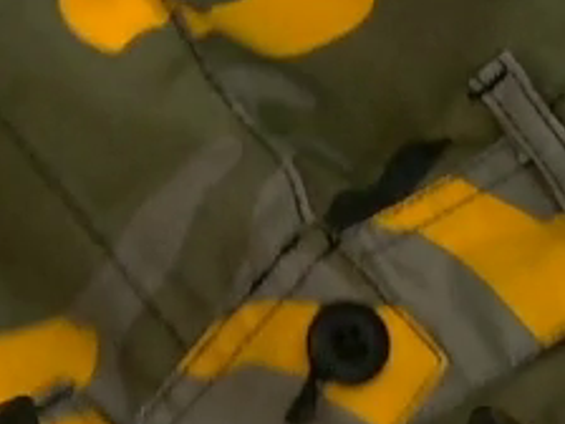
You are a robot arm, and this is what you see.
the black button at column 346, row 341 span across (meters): 0.017
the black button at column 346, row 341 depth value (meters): 0.206
